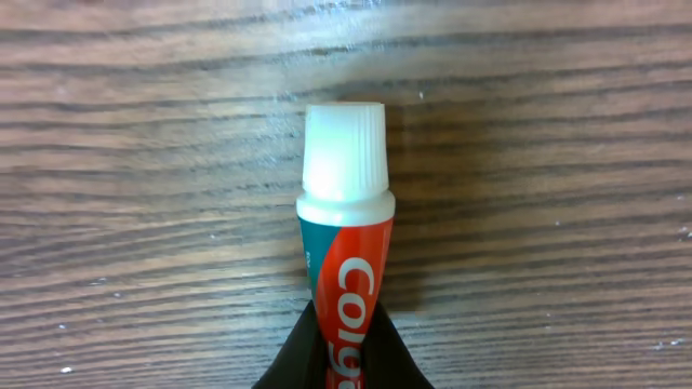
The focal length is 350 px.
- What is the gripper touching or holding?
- The gripper's dark fingers appear to be closed around a red Colgate toothpaste tube with a white cap.
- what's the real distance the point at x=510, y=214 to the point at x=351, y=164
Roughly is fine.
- Approx. 2 inches.
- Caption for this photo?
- Small toothpaste tube on a wood-grain surface
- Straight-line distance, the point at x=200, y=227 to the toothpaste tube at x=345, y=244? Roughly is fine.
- Approx. 2 inches.
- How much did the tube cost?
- The photo doesn't show a price, so I can't tell what it cost.
